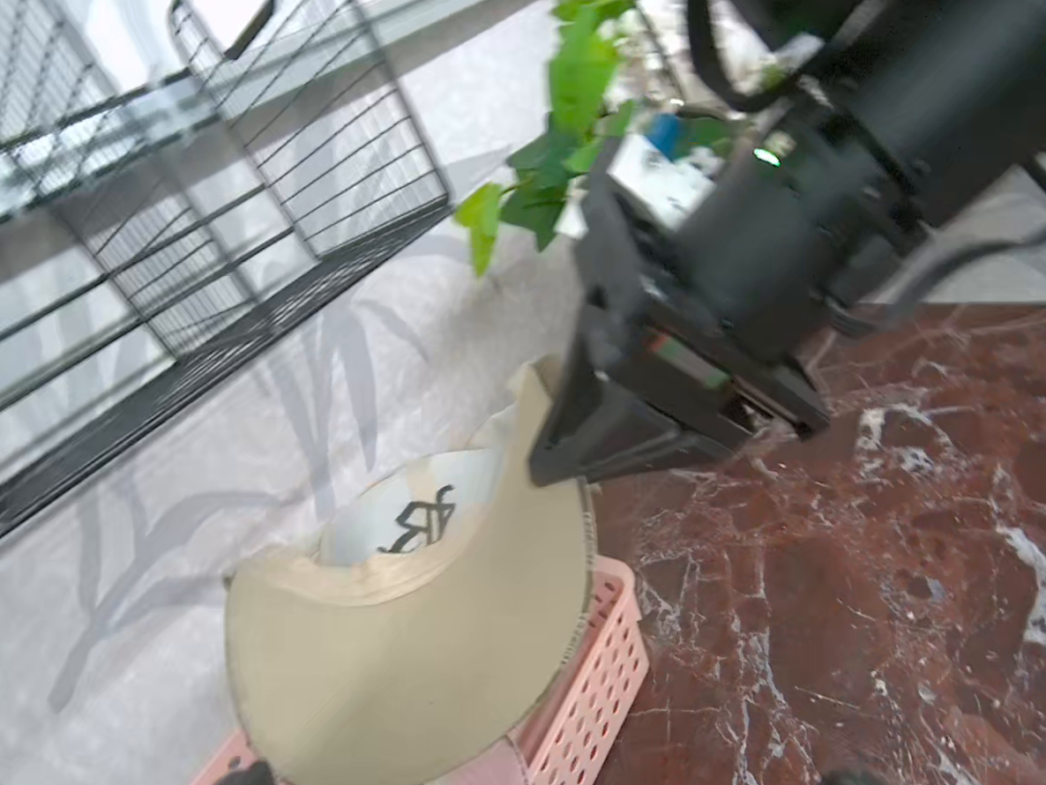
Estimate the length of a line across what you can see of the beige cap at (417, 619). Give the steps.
Actual size ≈ 17.1 cm
Edges: (249, 736), (587, 501)
Size in pixels = √((587 - 249)² + (736 - 501)²) = 412 px
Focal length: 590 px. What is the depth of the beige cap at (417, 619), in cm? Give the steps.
Distance from the camera = focal length · actual size / size in pixels = 590 · 17.1 / 412 = 24.5 cm
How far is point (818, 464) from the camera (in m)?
0.488
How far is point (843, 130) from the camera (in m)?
0.156
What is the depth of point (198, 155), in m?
0.426
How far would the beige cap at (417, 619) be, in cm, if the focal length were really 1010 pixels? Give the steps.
Distance from the camera = focal length · actual size / size in pixels = 1010 · 17.1 / 412 = 41.9 cm
